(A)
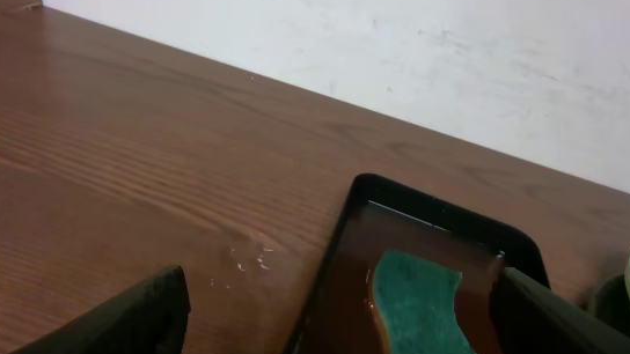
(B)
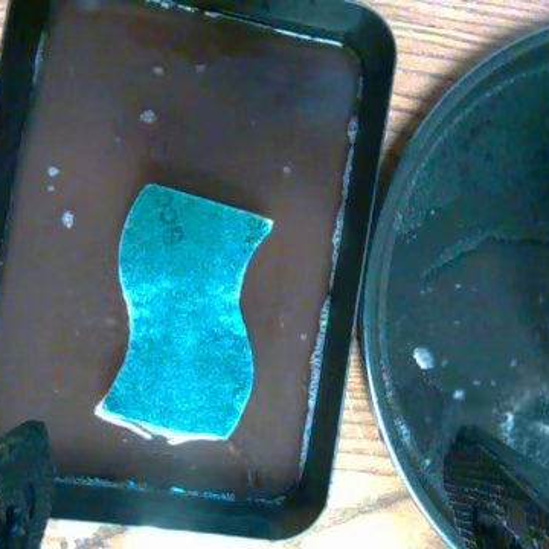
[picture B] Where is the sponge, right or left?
left
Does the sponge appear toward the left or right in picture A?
right
